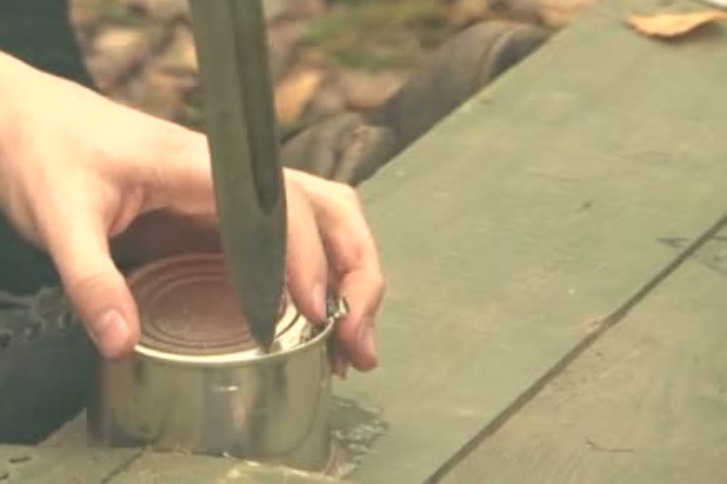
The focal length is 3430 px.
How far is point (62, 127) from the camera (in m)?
1.27
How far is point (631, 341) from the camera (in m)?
1.38
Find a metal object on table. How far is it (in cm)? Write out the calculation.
Position in the image: (214, 376)
Opposite edges: (104, 363), (327, 416)
Size in pixels = sqrt((327 - 104)^2 + (416 - 363)^2) = 229 px
Actual size: about 8.4 cm
Depth = focal length * actual size / size in pixels = 3430 * 8.4 / 229 = 125.8 cm
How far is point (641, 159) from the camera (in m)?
1.53
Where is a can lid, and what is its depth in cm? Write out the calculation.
Position in the image: (204, 312)
Opposite edges: (129, 286), (304, 342)
Size in pixels = sqrt((304 - 129)^2 + (342 - 286)^2) = 184 px
Actual size: about 6.8 cm
Depth = focal length * actual size / size in pixels = 3430 * 6.8 / 184 = 126.8 cm
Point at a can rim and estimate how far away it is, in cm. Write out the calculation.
Position in the image: (242, 356)
Opposite edges: (134, 294), (324, 341)
Size in pixels = sqrt((324 - 134)^2 + (341 - 294)^2) = 196 px
Actual size: about 7.2 cm
Depth = focal length * actual size / size in pixels = 3430 * 7.2 / 196 = 126.0 cm
